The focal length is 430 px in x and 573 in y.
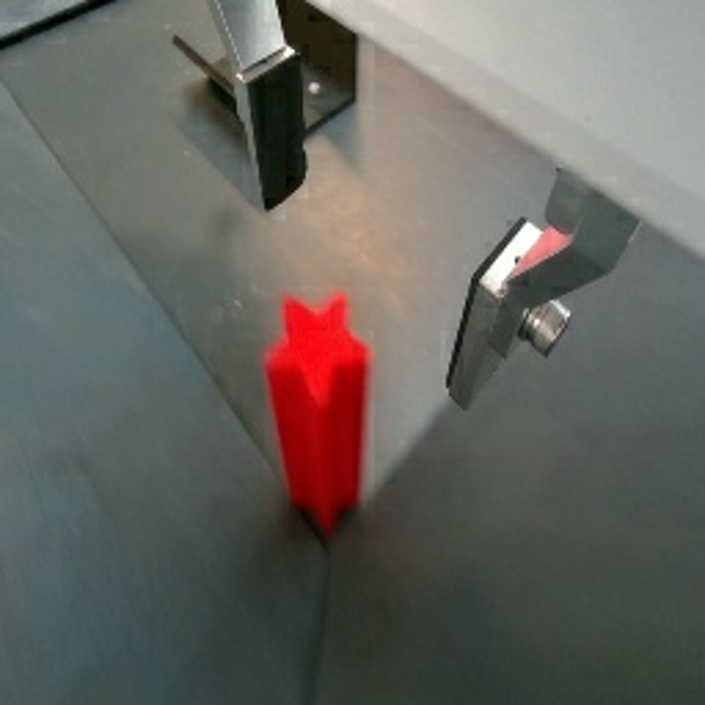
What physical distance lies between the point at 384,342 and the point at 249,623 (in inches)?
5.93

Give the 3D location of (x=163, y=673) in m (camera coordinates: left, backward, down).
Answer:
(0.054, -0.127, 0.072)

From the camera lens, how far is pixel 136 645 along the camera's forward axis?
127 millimetres

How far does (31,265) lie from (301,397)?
0.567ft

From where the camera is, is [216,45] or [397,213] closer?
[397,213]

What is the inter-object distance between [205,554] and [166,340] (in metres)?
0.116

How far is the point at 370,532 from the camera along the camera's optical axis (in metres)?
0.195

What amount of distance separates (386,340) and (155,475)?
5.80 inches

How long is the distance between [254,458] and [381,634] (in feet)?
0.320

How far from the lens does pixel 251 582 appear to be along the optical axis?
16.7 centimetres

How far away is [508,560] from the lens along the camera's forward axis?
138 mm

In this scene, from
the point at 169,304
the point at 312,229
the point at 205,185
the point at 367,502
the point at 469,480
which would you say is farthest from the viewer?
the point at 205,185

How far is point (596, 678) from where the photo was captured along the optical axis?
3.93 inches

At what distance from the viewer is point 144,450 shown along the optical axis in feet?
0.589

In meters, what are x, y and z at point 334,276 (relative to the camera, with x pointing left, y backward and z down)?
(0.007, -0.293, -0.038)

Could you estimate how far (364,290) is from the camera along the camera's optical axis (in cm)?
28.7

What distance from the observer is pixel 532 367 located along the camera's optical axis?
21.3cm

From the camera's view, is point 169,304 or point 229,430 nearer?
point 229,430

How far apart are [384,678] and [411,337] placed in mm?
162

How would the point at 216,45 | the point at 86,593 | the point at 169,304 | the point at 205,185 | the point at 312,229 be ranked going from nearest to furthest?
the point at 86,593
the point at 169,304
the point at 312,229
the point at 205,185
the point at 216,45

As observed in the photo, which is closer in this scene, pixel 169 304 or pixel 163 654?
pixel 163 654

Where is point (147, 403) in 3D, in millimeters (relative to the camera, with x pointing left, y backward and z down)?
(92, -201, 18)

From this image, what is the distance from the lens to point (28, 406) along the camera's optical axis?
0.162 metres
